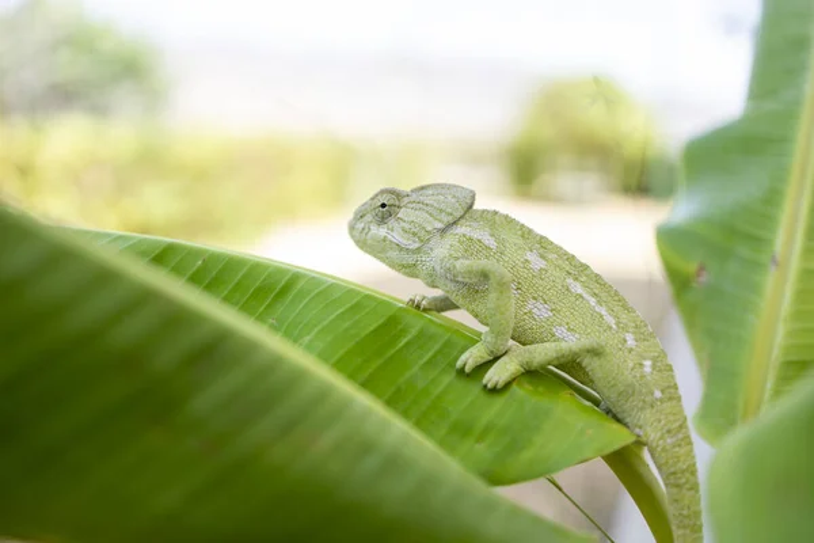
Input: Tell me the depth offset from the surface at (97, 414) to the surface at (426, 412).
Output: Depth difference is 0.076 m.
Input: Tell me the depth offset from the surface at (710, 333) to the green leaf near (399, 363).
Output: Depth difference is -0.096 m.
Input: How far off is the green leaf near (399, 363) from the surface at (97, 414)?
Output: Best guess: 0.101 m.
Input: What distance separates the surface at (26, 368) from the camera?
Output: Close to 0.186 m.
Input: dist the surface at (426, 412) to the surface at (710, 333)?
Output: The distance is about 0.149 m.
